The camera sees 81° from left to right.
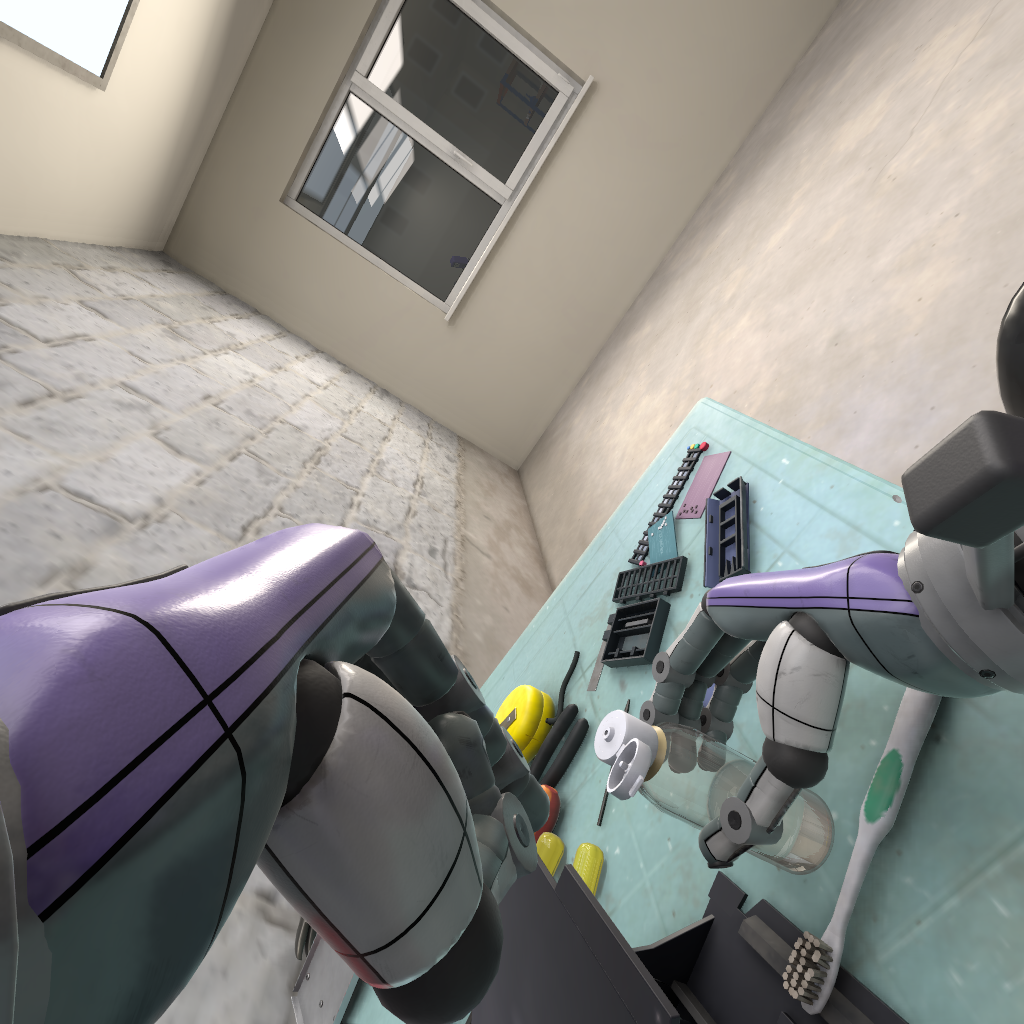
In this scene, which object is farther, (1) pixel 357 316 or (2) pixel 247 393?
(1) pixel 357 316

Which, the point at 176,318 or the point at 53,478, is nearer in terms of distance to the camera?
the point at 53,478

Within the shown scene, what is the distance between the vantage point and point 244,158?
3.458 m

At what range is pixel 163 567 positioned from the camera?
1296 mm

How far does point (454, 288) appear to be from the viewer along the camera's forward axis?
387.7 cm

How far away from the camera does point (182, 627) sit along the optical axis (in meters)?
0.069

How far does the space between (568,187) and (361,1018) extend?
3975 millimetres

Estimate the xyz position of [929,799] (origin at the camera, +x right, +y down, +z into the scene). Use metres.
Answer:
(0.176, 0.121, 0.250)

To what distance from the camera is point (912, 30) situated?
7.809 ft

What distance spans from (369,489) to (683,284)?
81.24 inches

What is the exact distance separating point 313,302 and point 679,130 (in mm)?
2474

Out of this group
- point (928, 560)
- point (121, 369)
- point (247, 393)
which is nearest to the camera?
point (928, 560)

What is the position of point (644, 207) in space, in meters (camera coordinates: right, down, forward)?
(0.829, -1.905, 3.713)

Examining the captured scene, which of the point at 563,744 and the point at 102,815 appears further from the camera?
the point at 563,744

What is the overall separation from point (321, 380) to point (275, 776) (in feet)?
11.267

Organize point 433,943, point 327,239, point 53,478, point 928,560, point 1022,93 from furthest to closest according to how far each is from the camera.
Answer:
point 327,239 → point 1022,93 → point 53,478 → point 928,560 → point 433,943

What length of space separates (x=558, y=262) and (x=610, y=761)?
393.4 cm

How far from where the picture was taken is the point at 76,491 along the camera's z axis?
4.429 ft

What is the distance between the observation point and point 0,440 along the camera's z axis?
1343 mm

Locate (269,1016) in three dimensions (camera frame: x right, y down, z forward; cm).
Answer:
(-30.3, 63.1, 74.2)

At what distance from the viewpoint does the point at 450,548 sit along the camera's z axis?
234.6cm

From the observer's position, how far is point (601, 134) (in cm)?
355.2

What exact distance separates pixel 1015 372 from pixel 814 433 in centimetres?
124.1
